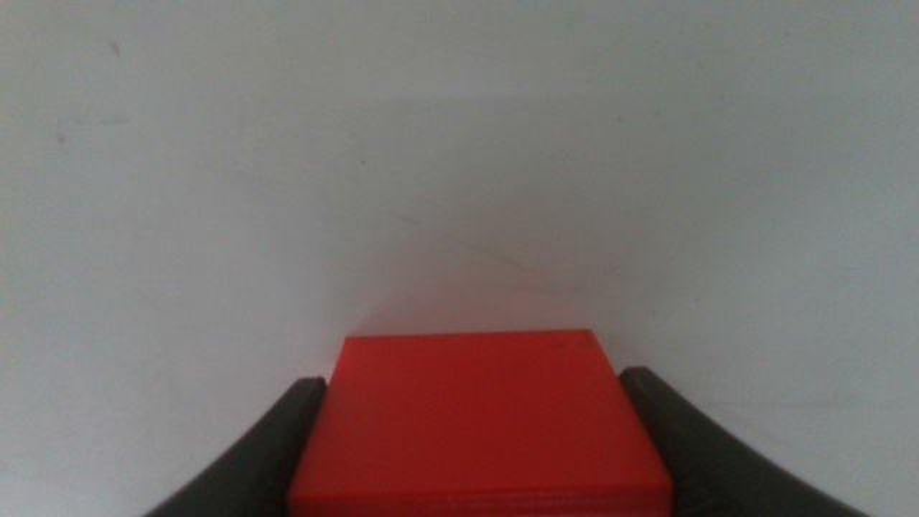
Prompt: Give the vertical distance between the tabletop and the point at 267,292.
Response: ~0.0 in.

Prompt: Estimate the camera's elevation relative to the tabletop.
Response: ~4.8 in.

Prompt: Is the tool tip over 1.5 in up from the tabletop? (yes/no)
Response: No.

